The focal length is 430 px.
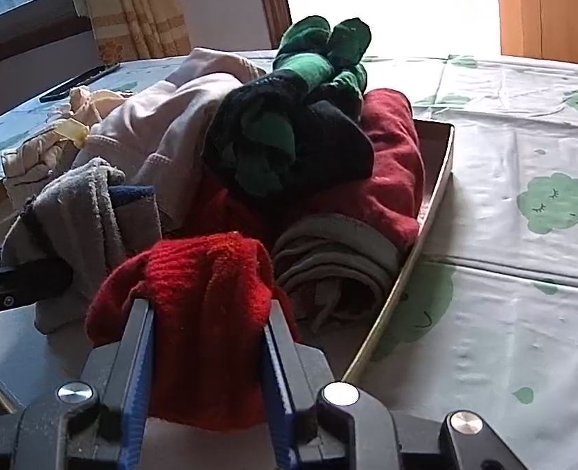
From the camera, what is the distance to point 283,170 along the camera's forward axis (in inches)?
6.94

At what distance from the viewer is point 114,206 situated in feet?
0.584

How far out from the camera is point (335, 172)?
180 millimetres

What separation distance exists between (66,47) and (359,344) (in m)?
1.384

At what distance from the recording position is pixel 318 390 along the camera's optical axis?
84 millimetres

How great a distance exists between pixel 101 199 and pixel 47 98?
1.979ft

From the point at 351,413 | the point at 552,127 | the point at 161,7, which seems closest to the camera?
the point at 351,413

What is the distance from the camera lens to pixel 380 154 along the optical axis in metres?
0.205

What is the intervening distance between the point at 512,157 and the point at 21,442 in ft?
1.035

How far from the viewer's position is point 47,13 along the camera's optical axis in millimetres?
1116

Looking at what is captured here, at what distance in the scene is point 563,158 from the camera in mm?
264

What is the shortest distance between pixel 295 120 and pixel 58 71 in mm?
1367

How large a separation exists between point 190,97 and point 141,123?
33 mm

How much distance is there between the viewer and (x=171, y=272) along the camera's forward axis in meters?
0.113

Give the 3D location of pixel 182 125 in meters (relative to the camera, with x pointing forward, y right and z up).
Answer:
(0.211, -0.054, 0.057)

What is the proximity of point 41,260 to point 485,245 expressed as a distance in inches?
8.74

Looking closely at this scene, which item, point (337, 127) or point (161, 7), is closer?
point (337, 127)

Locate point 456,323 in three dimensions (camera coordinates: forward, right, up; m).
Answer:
(0.175, 0.075, -0.039)

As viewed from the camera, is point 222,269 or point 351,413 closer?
point 351,413

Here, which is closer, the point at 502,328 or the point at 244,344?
the point at 244,344

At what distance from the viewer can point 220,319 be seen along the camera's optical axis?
0.106 metres

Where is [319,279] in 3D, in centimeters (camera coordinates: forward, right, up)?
(17.1, 1.2, -1.8)

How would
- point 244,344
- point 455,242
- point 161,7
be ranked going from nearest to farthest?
1. point 244,344
2. point 455,242
3. point 161,7
